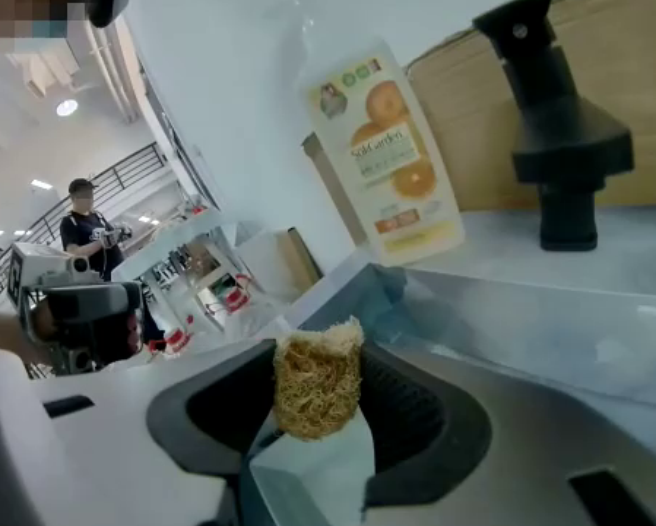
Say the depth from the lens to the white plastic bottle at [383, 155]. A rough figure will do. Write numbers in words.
one hundred seventy-three millimetres
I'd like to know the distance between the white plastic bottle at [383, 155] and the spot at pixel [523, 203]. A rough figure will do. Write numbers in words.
one hundred eighty millimetres
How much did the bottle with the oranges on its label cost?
I can't tell the bottle's price from this photo.
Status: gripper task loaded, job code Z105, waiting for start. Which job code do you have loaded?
The loaded job code is Z105.
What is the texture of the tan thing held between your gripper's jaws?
Rough and fibrous
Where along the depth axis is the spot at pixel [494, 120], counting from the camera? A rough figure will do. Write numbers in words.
one hundred seventy-four millimetres
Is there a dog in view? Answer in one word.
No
